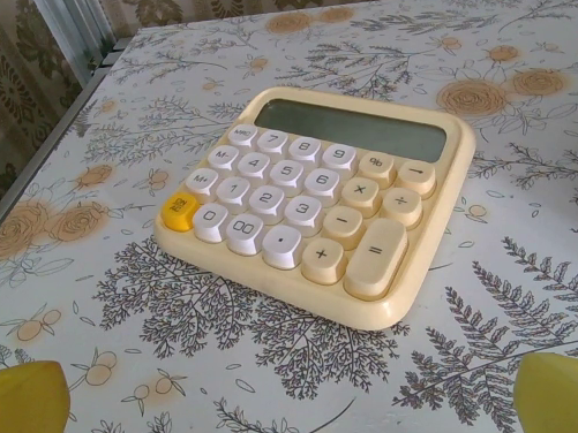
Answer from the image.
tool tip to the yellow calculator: 109mm
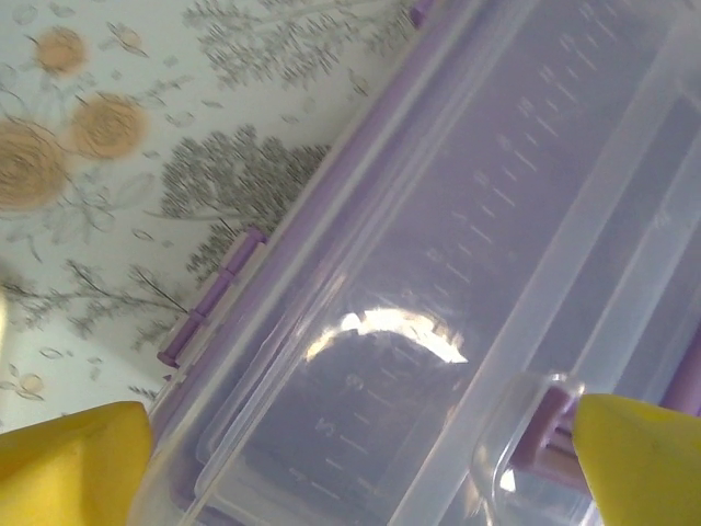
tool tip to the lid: 155mm
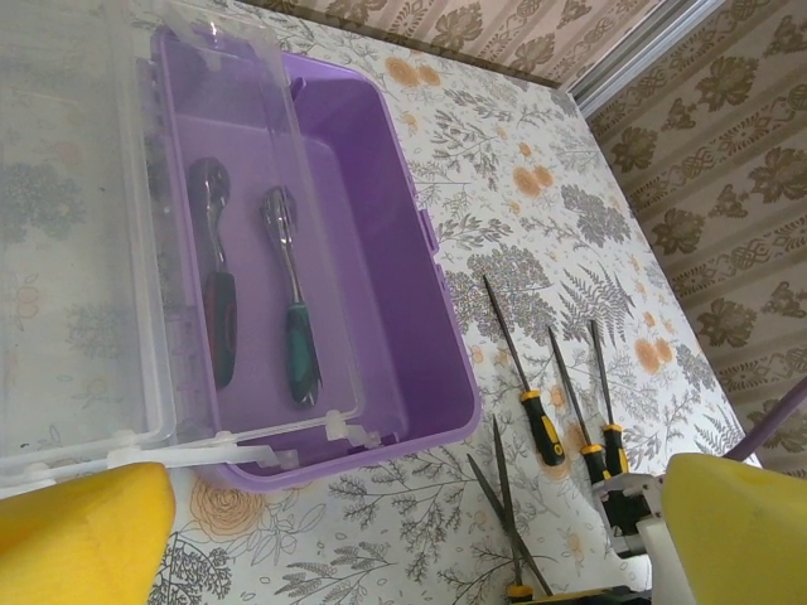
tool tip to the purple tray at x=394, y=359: 250mm
